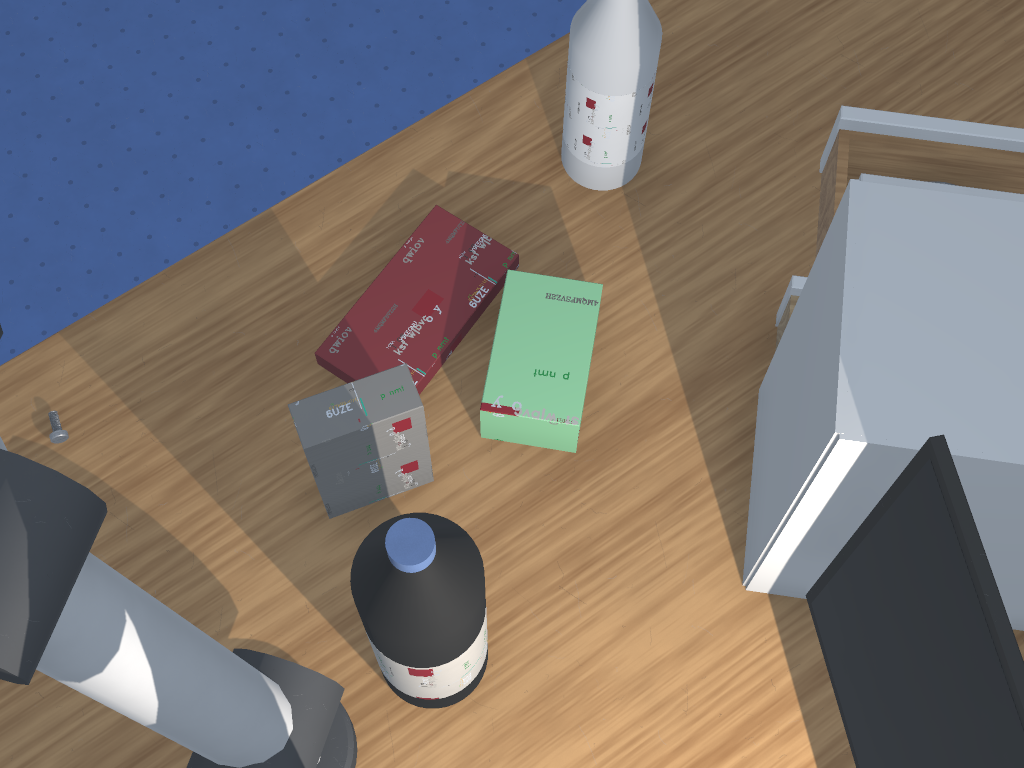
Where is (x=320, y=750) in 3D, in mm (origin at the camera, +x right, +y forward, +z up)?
(-137, 984, -262)

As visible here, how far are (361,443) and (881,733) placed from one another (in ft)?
1.39

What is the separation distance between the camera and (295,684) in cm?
96.6

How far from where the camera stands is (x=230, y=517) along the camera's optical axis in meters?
1.16

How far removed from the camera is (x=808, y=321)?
0.98 meters

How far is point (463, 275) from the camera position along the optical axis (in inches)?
48.24

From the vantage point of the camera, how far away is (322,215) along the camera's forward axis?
127.7 cm

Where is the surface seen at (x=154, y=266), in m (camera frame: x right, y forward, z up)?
(-0.538, 2.073, 0.177)

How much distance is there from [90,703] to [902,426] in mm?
672

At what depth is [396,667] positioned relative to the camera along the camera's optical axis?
0.97 meters

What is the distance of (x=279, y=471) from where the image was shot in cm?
117.7

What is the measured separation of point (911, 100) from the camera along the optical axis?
1.33 metres

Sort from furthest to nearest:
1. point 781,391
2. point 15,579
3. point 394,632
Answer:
point 781,391
point 394,632
point 15,579

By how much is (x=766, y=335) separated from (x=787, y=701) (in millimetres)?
324

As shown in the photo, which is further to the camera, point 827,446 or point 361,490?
point 361,490

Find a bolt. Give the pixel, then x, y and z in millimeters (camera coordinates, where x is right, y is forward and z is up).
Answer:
(57,429), at (-389, 1180, -39)

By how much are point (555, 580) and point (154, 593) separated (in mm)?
330

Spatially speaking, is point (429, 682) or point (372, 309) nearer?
point (429, 682)
